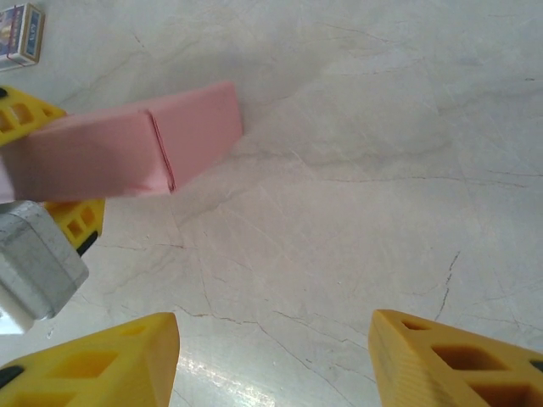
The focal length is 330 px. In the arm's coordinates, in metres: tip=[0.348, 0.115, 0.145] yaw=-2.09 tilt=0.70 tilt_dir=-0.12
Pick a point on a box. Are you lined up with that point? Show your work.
Box: pixel (21, 21)
Going straight down, the gripper lands at: (336, 292)
Gap right in the picture ≈ -0.311 m
Gap up in the picture ≈ 0.269 m
Picture right, in the arm's axes = (cos(yaw), sin(yaw)) = (cos(-2.09), sin(-2.09)) = (-0.496, -0.868)
Picture up, in the arm's axes = (-sin(yaw), cos(yaw)) = (0.868, -0.496)
Move = gap right * picture right + gap up * picture up = -0.311 * (-0.496, -0.868) + 0.269 * (0.868, -0.496) = (0.388, 0.137) m
New position = tip + move = (0.348, 0.115) + (0.388, 0.137) = (0.736, 0.252) m
Distance to move = sqrt(0.388^2 + 0.137^2) = 0.411 m
Lined up (within 0.02 m)? 0.411 >= 0.02, so no
